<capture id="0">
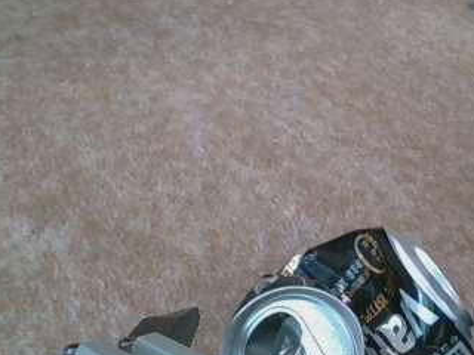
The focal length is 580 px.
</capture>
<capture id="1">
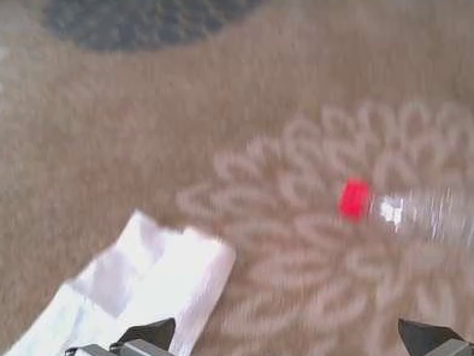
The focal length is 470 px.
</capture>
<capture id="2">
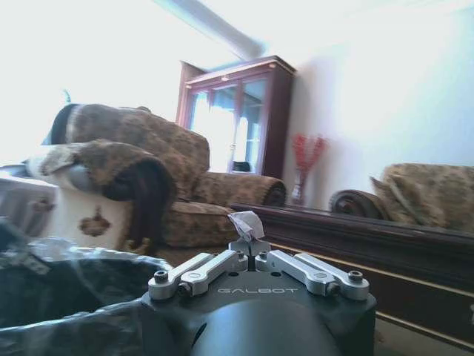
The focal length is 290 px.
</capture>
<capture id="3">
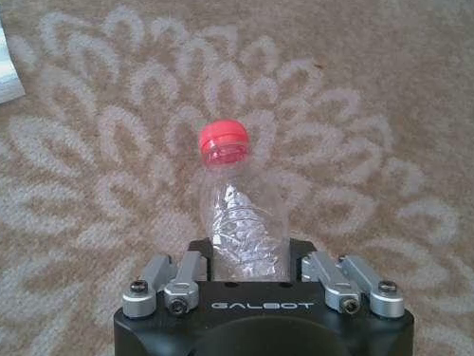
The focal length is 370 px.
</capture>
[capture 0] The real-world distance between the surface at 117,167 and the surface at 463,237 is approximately 18.1cm.
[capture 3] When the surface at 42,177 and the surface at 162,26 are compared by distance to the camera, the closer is the surface at 42,177.
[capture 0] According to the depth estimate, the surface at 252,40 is 40.5cm from the camera.
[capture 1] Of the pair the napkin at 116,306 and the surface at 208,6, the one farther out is the surface at 208,6.
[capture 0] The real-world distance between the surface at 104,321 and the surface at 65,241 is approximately 4.4cm.
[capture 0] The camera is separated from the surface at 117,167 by 29.7cm.
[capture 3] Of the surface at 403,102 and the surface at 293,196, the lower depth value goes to the surface at 293,196.
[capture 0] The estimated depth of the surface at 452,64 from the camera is 42.6cm.
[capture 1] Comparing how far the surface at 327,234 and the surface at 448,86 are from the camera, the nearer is the surface at 327,234.
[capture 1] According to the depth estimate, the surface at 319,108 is 53.7cm from the camera.
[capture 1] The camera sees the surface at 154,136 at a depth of 53.6cm.
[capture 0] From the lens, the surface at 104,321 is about 23.4cm away.
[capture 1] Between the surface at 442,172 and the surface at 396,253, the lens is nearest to the surface at 396,253.
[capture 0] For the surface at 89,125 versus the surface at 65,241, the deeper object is the surface at 89,125.
